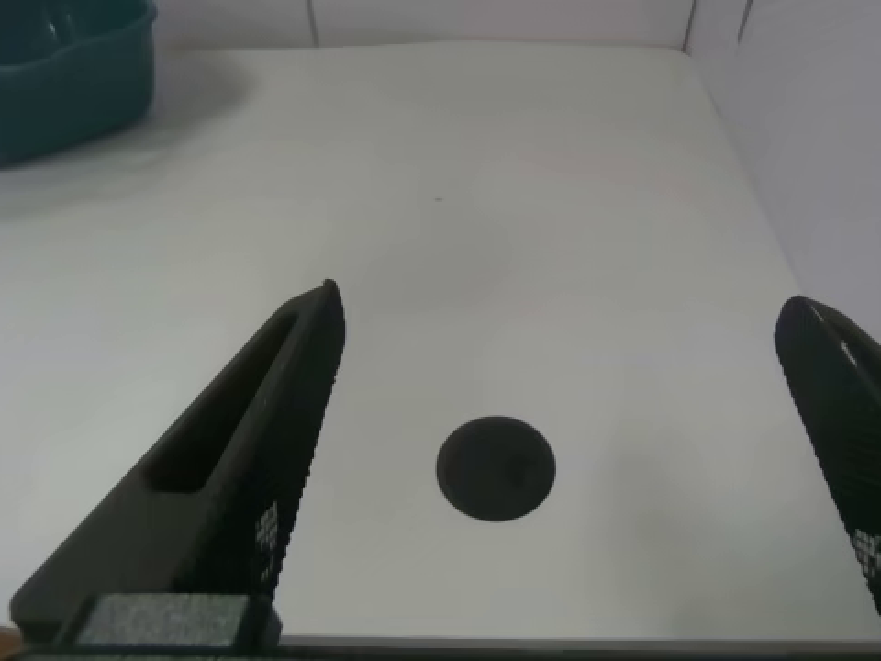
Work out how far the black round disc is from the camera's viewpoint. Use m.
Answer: 0.290 m
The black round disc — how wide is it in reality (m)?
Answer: 0.057 m
